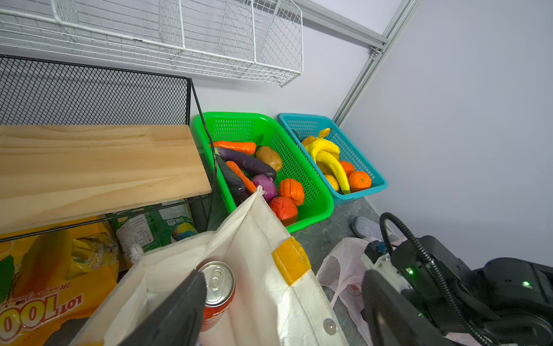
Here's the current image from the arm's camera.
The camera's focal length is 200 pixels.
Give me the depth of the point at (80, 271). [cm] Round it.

approx. 27 cm

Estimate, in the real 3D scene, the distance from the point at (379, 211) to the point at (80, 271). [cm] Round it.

approx. 82 cm

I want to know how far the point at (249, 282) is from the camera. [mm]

approx. 275 mm

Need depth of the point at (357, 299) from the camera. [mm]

approx. 464 mm

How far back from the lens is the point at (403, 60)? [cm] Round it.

approx. 65 cm

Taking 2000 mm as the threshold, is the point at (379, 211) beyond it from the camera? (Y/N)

N

